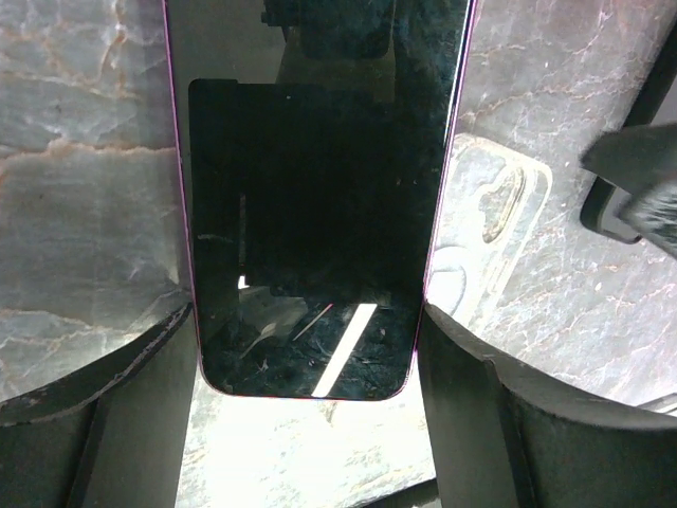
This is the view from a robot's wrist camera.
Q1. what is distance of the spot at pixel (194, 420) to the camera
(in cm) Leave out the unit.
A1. 17.0

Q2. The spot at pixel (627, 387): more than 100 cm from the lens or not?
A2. no

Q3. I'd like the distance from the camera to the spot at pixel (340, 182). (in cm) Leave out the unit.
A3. 12.1

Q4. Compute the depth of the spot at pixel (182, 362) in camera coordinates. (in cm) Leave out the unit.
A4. 11.6

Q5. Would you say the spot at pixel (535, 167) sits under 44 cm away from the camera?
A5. yes

